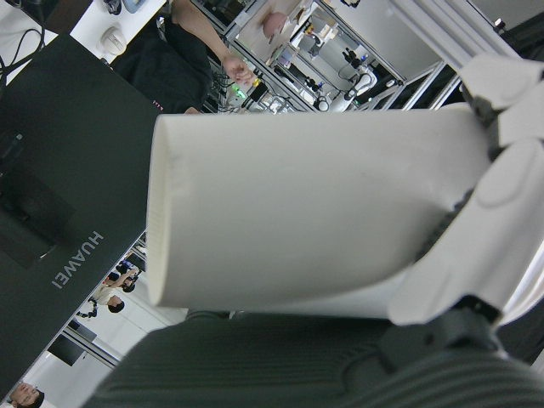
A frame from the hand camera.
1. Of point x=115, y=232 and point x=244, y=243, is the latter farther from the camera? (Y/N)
N
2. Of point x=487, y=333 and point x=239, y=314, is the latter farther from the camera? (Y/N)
Y
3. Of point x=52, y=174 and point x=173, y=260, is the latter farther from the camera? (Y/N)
N
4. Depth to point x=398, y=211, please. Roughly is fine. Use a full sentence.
The camera is separated from point x=398, y=211 by 10 centimetres.
